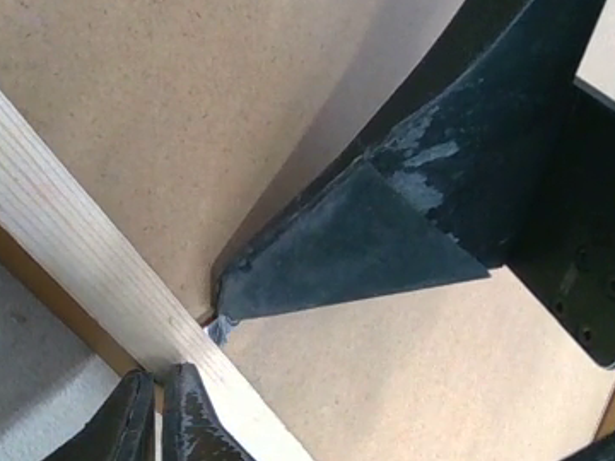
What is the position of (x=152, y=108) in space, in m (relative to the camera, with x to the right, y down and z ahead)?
(-0.031, -0.024, 0.145)

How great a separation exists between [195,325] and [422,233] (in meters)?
0.06

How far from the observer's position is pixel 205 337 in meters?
0.15

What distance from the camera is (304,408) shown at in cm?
20.6

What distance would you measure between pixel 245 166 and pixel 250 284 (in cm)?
2.7

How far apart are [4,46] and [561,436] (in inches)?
13.69

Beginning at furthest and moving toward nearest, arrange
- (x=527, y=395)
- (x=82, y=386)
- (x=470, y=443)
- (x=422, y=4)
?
(x=527, y=395) → (x=470, y=443) → (x=422, y=4) → (x=82, y=386)

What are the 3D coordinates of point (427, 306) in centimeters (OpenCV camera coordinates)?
(3.8, 2.5, 25.1)

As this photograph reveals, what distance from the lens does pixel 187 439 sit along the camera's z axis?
97 millimetres

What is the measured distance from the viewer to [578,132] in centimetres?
16.8

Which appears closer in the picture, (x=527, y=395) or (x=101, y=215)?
(x=101, y=215)

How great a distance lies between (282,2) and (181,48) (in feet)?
0.11

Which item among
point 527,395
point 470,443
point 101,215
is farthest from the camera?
point 527,395

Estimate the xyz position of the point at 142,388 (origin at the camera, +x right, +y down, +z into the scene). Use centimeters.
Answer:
(-2.9, 2.7, 12.3)

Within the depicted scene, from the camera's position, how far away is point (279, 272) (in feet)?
0.54

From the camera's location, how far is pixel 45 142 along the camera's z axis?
126 mm

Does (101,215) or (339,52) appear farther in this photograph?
(339,52)

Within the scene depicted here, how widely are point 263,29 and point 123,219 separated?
56 millimetres

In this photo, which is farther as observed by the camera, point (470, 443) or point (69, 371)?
point (470, 443)

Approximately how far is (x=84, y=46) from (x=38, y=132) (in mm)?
19

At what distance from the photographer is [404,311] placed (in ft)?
0.78

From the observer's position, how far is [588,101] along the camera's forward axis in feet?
0.54

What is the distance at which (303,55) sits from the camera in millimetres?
178
